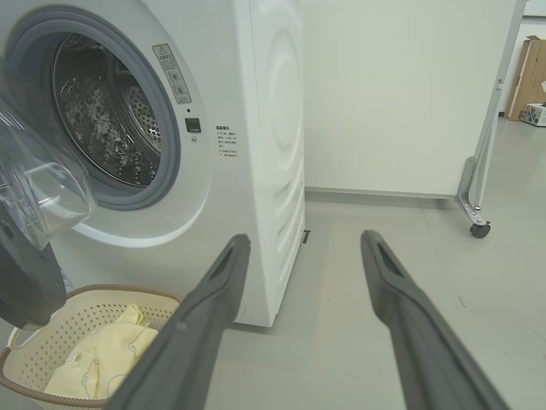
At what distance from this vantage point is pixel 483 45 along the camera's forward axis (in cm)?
78.2

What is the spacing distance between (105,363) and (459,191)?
116.0 centimetres

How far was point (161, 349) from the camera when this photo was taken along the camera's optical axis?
0.070 meters

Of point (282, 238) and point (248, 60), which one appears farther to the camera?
point (282, 238)

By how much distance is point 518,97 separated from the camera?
2.267m

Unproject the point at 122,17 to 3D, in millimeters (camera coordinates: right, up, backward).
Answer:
(-204, 255, -401)

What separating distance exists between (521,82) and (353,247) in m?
2.637

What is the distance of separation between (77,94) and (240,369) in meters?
0.664

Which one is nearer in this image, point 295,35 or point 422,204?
point 295,35

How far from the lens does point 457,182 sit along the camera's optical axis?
995 millimetres

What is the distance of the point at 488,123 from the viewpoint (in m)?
0.884

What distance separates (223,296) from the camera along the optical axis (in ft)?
0.291

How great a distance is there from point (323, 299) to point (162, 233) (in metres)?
0.415

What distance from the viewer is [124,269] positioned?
0.650 metres

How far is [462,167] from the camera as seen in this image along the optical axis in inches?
37.98

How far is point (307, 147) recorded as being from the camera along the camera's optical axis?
1.059 m

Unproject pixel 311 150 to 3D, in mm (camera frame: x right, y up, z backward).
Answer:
(148, 207, -1062)

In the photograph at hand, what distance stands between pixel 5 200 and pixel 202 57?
0.277 metres

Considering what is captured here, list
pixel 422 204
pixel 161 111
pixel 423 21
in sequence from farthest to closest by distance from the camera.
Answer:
pixel 422 204
pixel 423 21
pixel 161 111

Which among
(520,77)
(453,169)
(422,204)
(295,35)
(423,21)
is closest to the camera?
(295,35)

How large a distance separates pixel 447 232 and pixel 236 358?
0.797m

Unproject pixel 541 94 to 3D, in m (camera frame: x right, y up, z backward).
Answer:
(2.400, 0.995, -2.217)
